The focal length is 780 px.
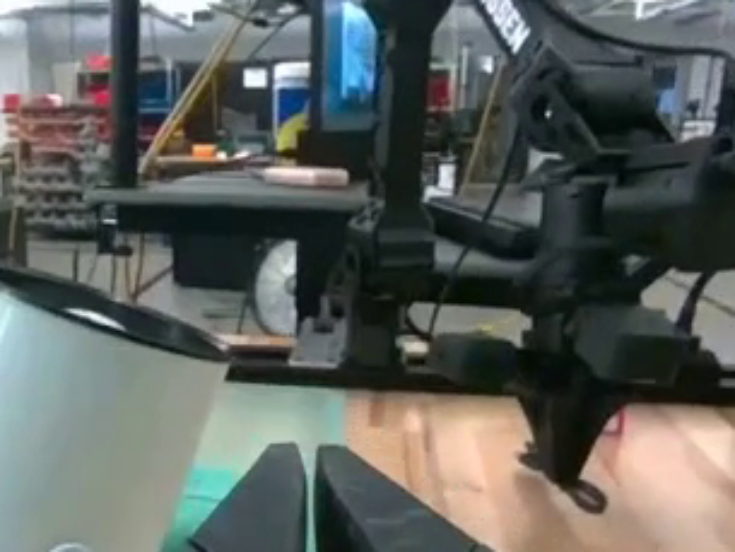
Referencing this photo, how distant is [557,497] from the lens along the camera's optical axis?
22.68 inches

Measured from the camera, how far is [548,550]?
507 mm

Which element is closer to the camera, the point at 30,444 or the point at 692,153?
the point at 30,444

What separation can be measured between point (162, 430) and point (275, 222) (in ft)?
2.243

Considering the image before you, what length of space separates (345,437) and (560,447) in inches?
7.10

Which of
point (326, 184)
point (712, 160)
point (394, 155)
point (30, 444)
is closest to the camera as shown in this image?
point (30, 444)

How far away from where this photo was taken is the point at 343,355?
0.769 metres

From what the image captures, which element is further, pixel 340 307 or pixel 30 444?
pixel 340 307

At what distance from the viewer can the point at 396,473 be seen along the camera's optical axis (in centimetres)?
59.1

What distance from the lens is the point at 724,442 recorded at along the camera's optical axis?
0.696 m

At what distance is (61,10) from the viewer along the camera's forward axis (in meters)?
4.067

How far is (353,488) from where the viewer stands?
89 millimetres

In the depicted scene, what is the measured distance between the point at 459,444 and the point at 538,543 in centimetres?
15.1

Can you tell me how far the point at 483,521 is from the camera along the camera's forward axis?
1.746ft

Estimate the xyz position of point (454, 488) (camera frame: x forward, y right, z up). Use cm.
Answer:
(57.7, 6.2, -15.5)

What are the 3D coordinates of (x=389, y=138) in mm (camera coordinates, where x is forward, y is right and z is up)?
(709, 16, 119)

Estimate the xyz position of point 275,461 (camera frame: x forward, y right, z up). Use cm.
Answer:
(9.5, -1.1, -2.3)

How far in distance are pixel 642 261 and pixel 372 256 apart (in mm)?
270

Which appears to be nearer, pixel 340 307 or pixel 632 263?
pixel 632 263

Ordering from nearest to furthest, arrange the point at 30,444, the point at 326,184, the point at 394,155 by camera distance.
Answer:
1. the point at 30,444
2. the point at 394,155
3. the point at 326,184

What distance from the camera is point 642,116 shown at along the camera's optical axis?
51.7 centimetres

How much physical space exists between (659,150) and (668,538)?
0.249 meters

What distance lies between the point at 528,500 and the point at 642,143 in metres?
0.251
